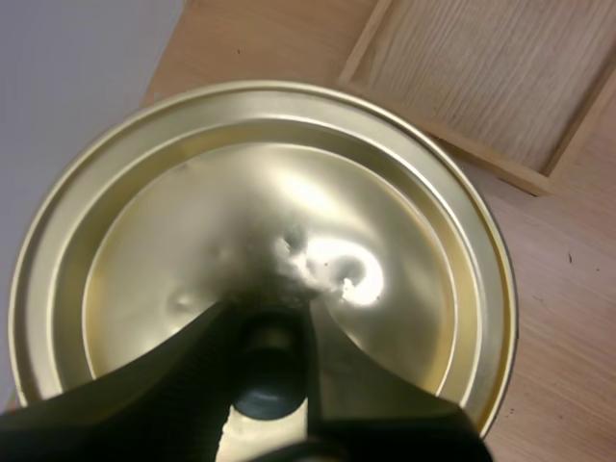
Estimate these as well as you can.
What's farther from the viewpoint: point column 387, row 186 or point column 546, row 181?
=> The more distant is point column 546, row 181.
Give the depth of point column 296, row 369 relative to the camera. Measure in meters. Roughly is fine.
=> 0.11 m.
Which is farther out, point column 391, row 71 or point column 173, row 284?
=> Point column 391, row 71 sits farther back.
